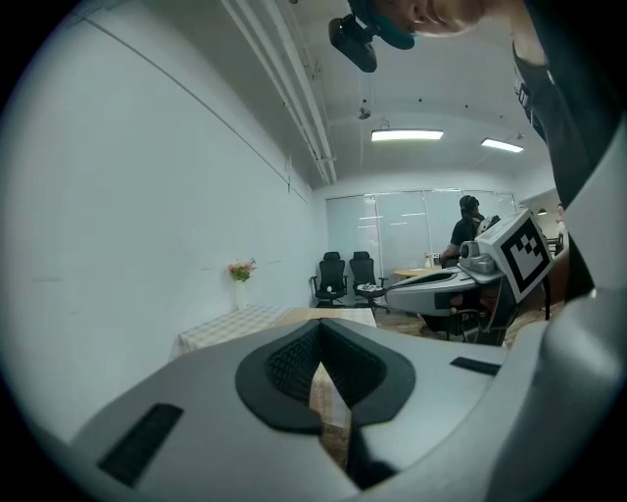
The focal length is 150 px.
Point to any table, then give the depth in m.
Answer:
220,323, 0.72 m
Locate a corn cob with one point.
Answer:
not visible
